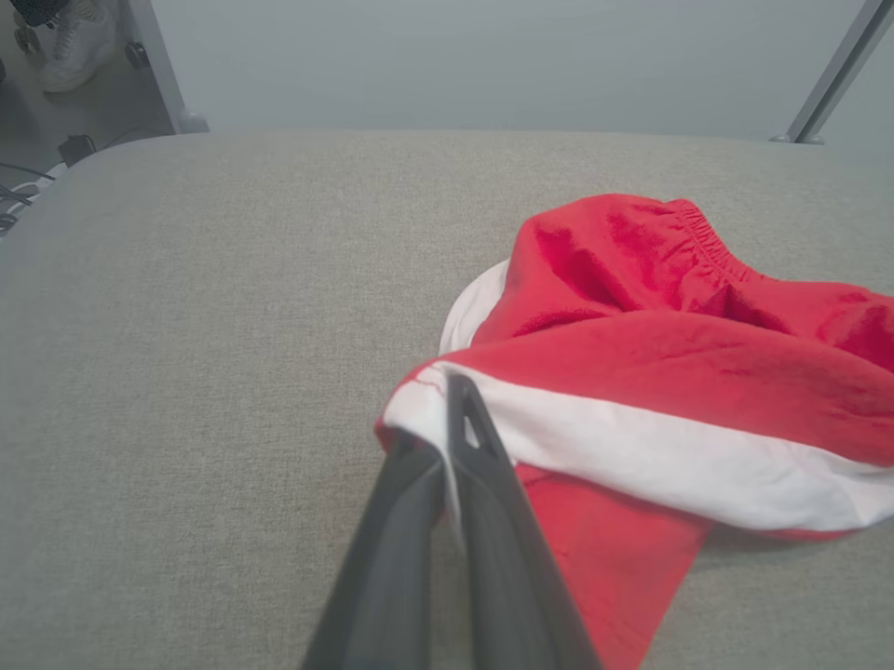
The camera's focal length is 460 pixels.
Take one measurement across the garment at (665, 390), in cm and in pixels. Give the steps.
Actual span ≈ 18.0 cm
Endpoints: (517, 236), (806, 538)
Span in pixels = √((806 − 517)² + (538 − 236)²) = 418 px
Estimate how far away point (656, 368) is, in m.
0.153
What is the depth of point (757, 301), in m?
0.208
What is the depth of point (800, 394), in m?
0.167
